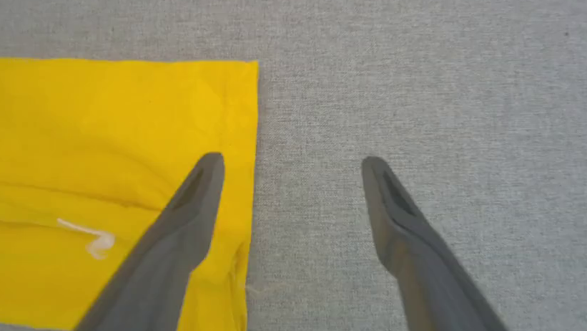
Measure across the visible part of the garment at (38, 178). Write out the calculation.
Actual size: about 13.5 cm
Edges: (36, 326), (40, 60)
Size in pixels = sqrt((40 - 36)^2 + (326 - 60)^2) = 266 px
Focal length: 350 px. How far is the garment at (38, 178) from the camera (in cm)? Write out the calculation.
Depth = focal length * actual size / size in pixels = 350 * 13.5 / 266 = 17.8 cm
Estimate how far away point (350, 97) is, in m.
0.183
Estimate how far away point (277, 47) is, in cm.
18.7
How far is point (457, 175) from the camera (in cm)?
17.7
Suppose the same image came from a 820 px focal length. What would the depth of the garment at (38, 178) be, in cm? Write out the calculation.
Depth = focal length * actual size / size in pixels = 820 * 13.5 / 266 = 41.6 cm
